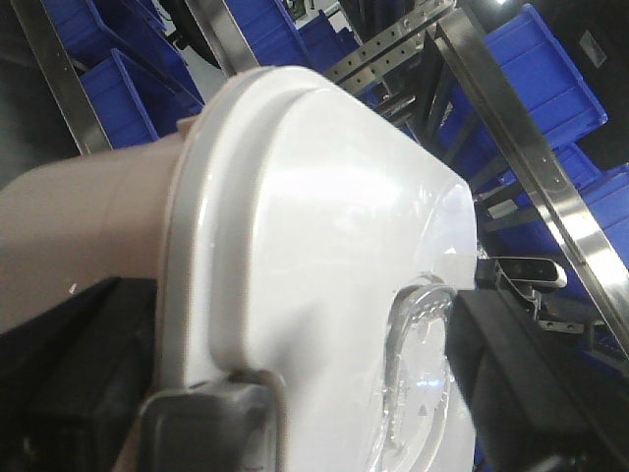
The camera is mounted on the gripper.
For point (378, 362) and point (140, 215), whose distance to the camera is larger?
point (378, 362)
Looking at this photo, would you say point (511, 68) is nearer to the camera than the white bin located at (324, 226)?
no
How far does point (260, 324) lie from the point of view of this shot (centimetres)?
10.7 cm
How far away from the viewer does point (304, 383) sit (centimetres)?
12.4 cm
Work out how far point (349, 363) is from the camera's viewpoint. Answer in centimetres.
14.4 cm
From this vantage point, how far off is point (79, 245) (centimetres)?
12.3 cm
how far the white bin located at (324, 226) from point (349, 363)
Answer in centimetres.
4.5 cm
